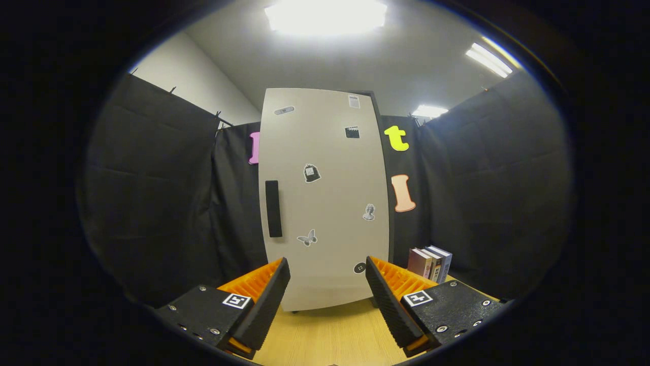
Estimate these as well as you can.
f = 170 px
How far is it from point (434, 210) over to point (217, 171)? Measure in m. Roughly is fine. 1.66 metres
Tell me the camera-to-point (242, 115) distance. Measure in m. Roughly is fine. 1.97 metres
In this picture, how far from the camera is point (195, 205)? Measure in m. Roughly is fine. 0.84 metres
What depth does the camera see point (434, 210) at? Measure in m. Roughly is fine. 1.09 metres
